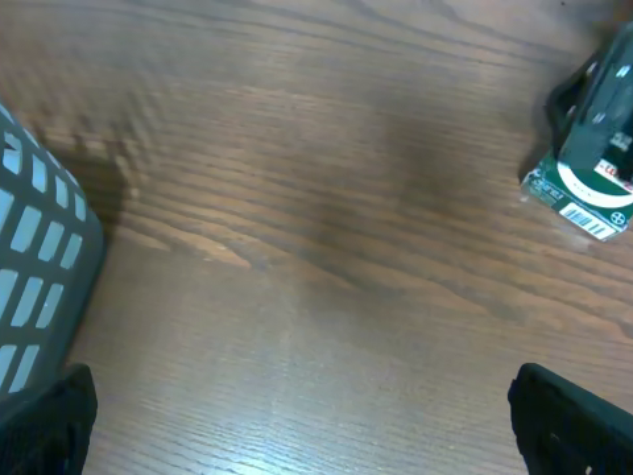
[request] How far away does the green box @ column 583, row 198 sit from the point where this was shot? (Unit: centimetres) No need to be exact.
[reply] 28 cm
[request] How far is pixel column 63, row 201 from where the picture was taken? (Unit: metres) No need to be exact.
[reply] 0.24 m
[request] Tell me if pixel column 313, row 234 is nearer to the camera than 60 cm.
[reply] yes
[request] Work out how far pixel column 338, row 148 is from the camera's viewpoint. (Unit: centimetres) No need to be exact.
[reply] 32 cm
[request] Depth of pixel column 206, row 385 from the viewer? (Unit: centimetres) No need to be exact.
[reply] 28 cm
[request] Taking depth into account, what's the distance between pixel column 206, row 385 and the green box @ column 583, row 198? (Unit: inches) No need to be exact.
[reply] 11 in
